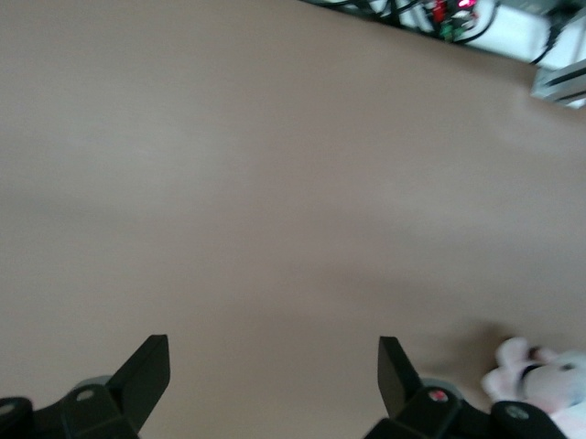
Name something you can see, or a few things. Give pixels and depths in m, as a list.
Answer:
- pale plush (540, 383): 0.458 m

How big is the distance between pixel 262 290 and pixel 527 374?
0.392 metres

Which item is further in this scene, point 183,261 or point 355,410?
point 355,410

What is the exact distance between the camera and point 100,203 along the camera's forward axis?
50.8 cm

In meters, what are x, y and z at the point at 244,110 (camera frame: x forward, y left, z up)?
(0.505, 0.074, 0.162)

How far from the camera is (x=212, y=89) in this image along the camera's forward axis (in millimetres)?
499

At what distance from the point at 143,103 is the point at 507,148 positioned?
539 millimetres

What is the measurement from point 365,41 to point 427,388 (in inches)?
19.94

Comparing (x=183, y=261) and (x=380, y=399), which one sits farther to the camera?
(x=380, y=399)

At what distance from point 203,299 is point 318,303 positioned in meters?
0.172

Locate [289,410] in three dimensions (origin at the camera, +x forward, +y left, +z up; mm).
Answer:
(557, 10, -295)

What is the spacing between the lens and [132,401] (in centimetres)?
11.8

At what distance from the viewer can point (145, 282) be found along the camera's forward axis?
0.523 meters

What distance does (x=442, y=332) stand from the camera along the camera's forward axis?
558 mm

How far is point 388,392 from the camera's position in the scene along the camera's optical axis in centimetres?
13.2

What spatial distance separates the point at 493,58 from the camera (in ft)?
1.696

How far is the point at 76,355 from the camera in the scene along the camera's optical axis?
20.80 inches
